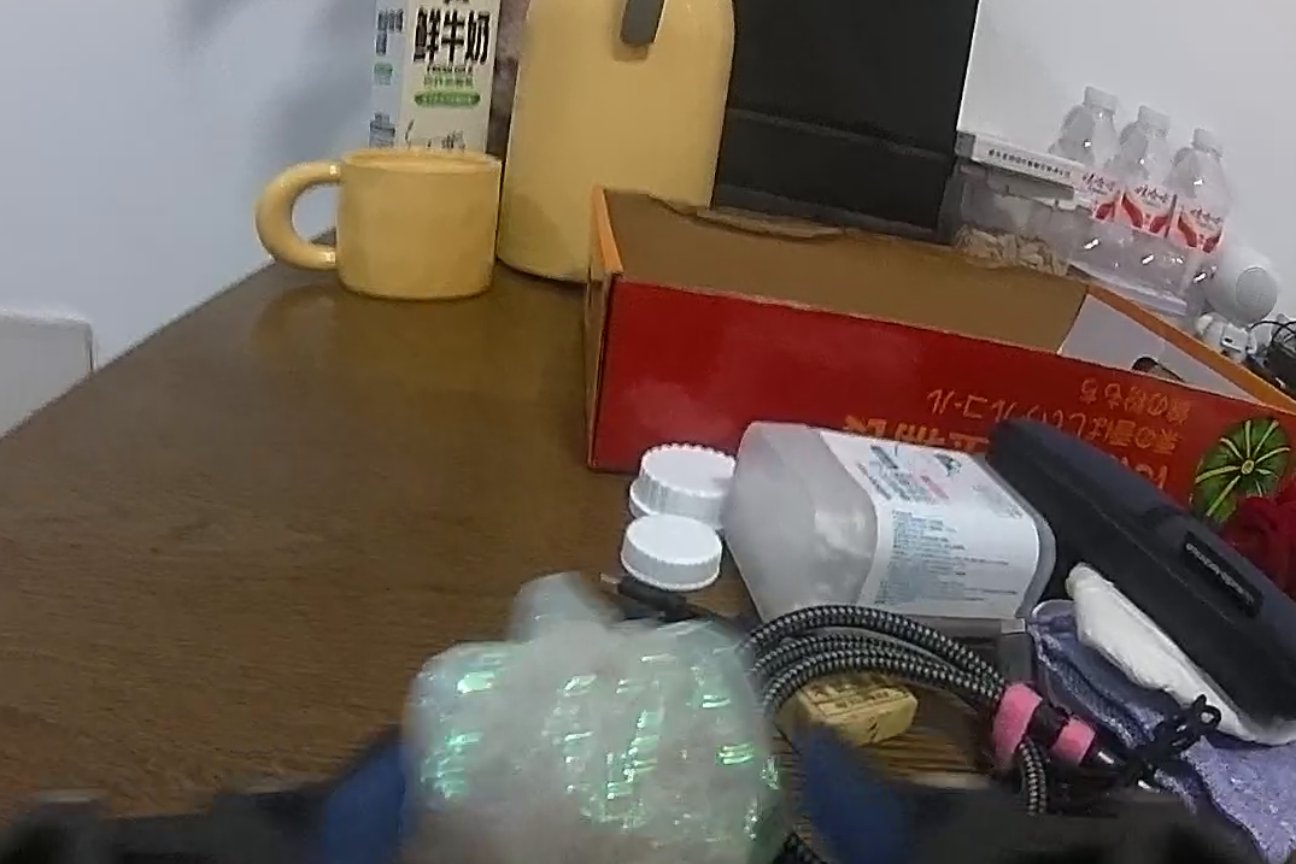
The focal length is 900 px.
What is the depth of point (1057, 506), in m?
0.251
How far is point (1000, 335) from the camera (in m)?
0.528
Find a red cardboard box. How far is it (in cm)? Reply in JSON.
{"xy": [722, 321], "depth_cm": 29.1}
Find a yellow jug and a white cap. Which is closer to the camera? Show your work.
Yellow jug: at (628, 27), depth ≈ 46.3 cm
White cap: at (668, 548), depth ≈ 26.0 cm
Compare the depths: 26.0 < 46.3
Closer: white cap
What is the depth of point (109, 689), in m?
0.187
